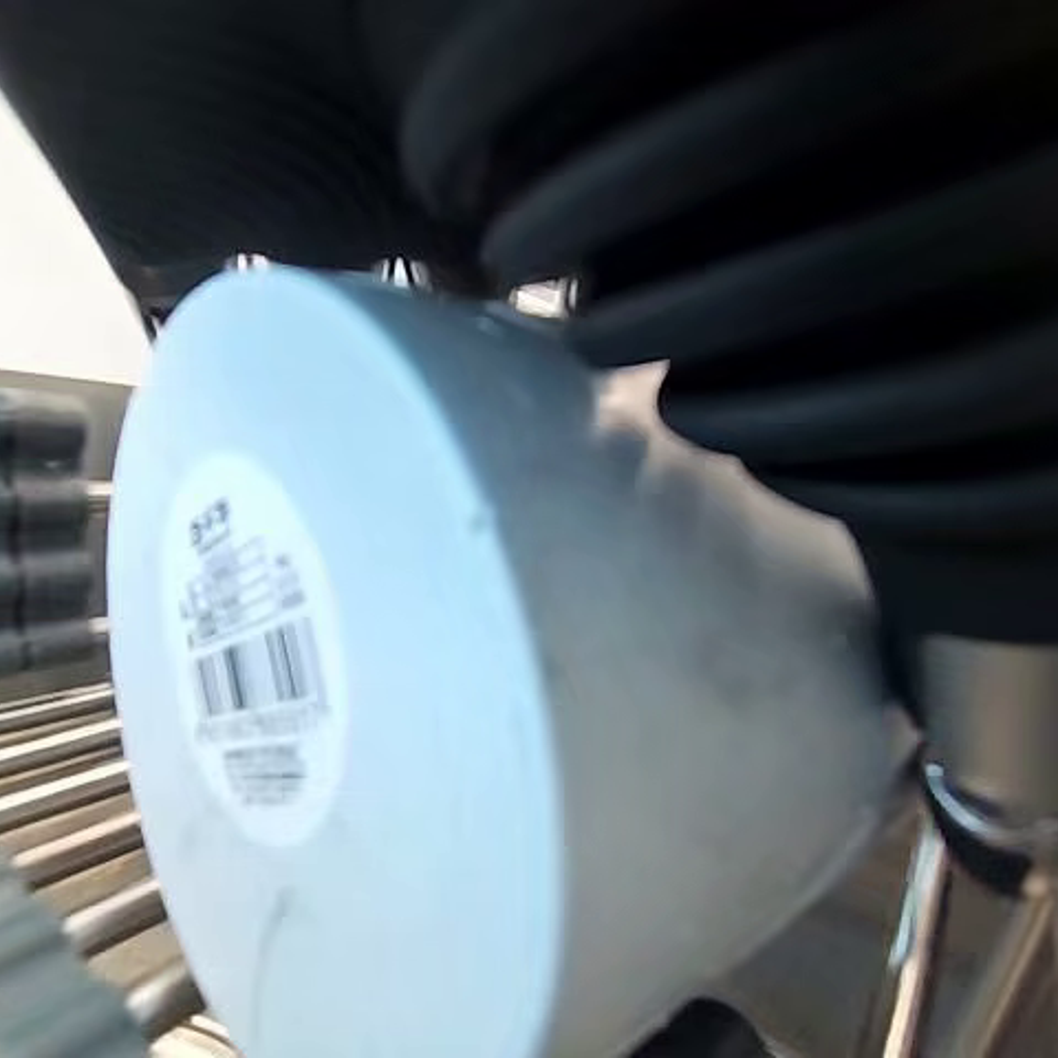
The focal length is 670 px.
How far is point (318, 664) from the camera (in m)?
0.065
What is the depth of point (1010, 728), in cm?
6.4
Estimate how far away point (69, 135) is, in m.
0.065
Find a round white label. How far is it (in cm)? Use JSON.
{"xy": [250, 600], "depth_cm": 7.1}
